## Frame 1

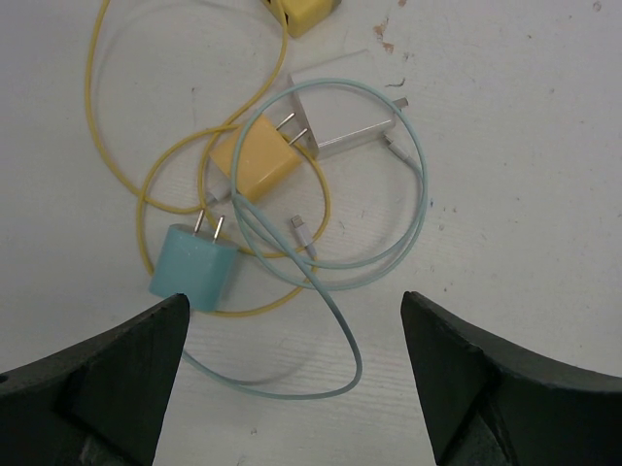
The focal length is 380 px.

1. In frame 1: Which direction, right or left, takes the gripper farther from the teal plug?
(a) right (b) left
a
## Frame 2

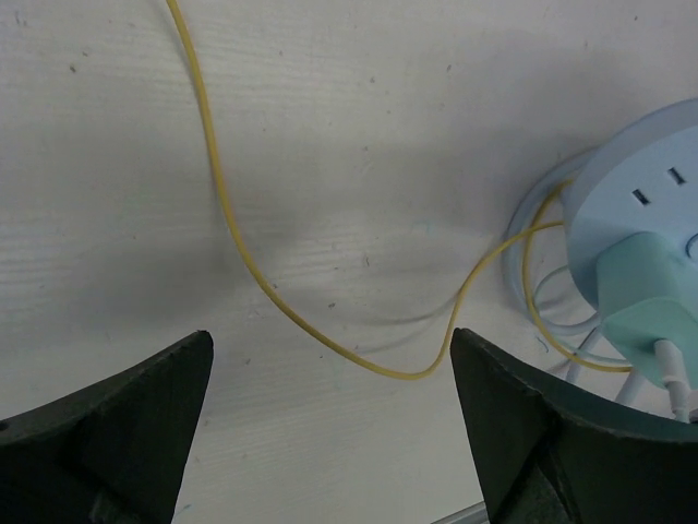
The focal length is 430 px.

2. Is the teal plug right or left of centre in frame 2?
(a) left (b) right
b
